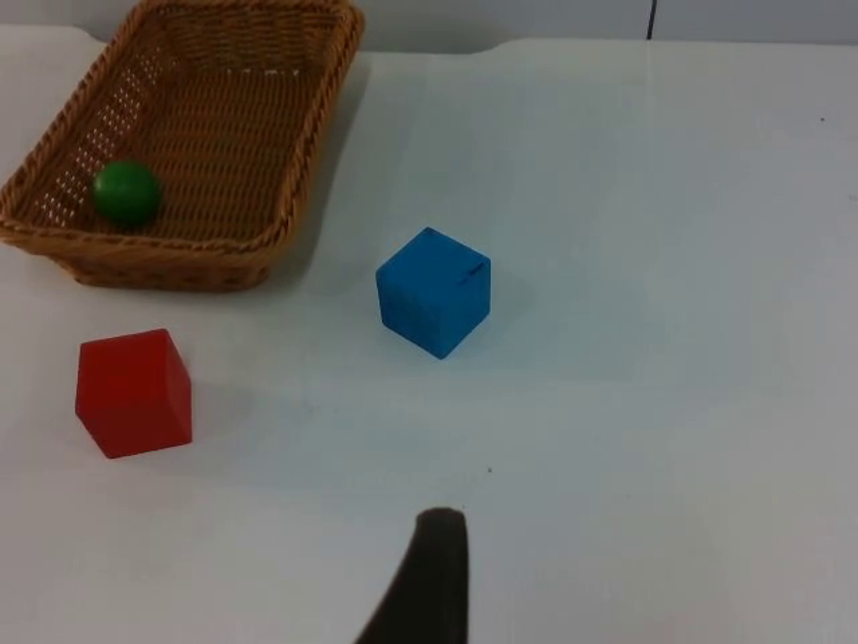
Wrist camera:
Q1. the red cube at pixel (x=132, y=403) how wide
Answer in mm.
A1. 66 mm.

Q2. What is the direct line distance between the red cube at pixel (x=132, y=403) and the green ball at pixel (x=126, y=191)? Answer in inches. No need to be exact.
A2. 7 in.

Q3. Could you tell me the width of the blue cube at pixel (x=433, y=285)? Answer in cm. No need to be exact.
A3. 7 cm.

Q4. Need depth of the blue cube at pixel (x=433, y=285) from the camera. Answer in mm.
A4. 468 mm.

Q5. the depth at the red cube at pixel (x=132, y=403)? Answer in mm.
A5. 424 mm.

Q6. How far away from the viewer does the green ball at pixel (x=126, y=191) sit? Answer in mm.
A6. 546 mm.

